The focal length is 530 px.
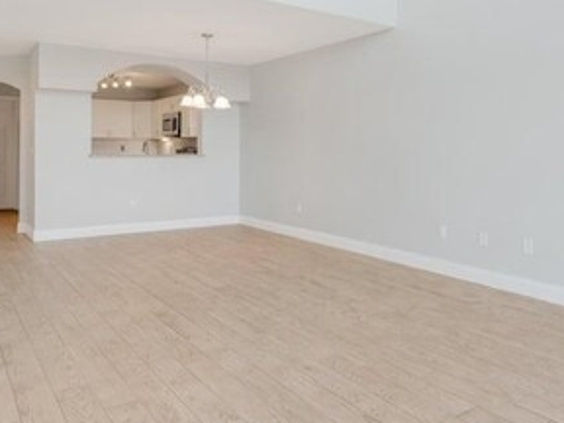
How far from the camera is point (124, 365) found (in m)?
2.89

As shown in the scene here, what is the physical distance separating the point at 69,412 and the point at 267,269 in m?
2.82

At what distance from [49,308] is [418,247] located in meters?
3.21

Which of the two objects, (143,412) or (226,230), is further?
(226,230)

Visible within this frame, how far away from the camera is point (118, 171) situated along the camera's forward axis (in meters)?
7.03

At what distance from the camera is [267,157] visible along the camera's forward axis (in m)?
7.29

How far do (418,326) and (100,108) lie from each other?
28.7 ft

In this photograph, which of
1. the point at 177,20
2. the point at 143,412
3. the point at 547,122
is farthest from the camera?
the point at 177,20

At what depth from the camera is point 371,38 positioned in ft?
17.7

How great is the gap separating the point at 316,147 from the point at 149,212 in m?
2.57

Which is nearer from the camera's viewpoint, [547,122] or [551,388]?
[551,388]

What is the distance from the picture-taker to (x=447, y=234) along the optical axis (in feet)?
15.6

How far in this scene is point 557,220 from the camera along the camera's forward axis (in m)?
3.88

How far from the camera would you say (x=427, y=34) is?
4.75 m

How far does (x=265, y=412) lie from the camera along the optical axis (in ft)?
7.80

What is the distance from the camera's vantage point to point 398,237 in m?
5.28

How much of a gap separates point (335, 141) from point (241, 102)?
2.20m

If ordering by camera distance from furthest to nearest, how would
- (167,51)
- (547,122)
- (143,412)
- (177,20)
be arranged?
(167,51) → (177,20) → (547,122) → (143,412)

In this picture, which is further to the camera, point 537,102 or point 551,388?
point 537,102

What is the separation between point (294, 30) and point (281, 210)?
2610mm

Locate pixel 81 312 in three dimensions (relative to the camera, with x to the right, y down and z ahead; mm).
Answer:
(-1391, 681, 3797)

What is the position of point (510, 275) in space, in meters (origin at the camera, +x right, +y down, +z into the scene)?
(1.85, 0.50, 4.25)

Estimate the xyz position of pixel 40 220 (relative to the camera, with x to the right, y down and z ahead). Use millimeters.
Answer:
(-2930, 73, 6543)
